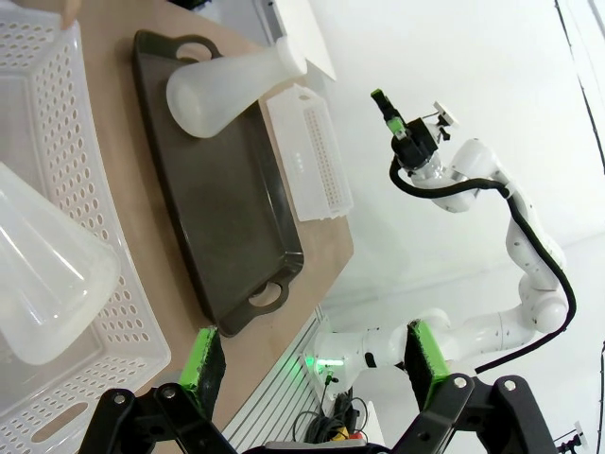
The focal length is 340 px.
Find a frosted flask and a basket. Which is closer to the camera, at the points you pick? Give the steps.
Frosted flask: pixel (211, 92), depth ≈ 37.6 cm
Basket: pixel (299, 113), depth ≈ 65.8 cm
Compare the depths: 37.6 < 65.8
Closer to the camera: frosted flask
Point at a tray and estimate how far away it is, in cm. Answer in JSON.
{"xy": [221, 183], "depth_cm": 48.0}
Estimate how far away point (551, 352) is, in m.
1.460
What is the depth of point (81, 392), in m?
0.188
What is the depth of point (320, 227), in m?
0.831
